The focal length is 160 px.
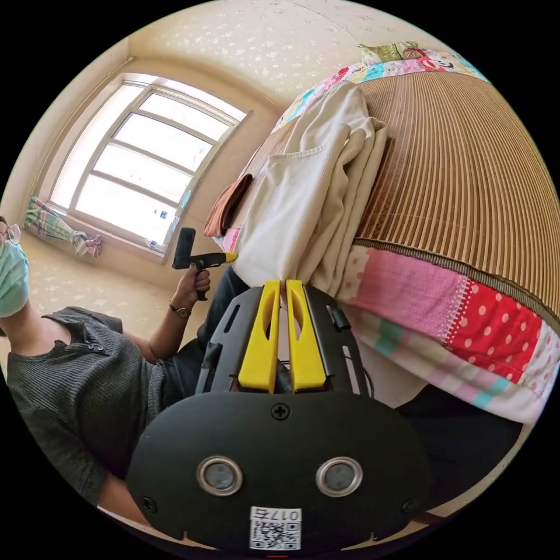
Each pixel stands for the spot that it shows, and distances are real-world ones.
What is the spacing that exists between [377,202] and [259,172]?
69.0cm

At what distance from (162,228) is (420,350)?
1.865 metres

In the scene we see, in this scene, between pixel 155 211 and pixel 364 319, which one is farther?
pixel 155 211

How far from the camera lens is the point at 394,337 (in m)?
0.153

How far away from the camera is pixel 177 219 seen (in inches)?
50.49

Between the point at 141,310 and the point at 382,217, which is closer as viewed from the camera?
the point at 382,217

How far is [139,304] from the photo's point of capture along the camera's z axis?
0.963 m

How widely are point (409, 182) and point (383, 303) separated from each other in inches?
6.36

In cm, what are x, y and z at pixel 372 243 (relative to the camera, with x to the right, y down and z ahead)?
(10.8, -5.0, 17.1)

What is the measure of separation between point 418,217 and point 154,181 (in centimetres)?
194.6

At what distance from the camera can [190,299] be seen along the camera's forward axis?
385mm

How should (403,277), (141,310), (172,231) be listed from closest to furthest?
1. (403,277)
2. (141,310)
3. (172,231)

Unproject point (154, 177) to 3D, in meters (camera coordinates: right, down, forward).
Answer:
(-1.232, -1.062, 1.102)

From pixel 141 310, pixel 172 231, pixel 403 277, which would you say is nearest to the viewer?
pixel 403 277

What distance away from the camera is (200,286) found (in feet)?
1.277

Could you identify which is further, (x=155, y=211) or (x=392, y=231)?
(x=155, y=211)

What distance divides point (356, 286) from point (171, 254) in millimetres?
1674

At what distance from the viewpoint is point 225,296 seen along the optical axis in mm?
482

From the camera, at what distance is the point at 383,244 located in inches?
6.28

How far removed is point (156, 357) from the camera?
360 millimetres

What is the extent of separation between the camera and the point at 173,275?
4.709ft

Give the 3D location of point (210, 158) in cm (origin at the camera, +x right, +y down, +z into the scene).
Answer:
(-66.5, -121.8, 119.4)

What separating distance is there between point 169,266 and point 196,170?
3.307ft
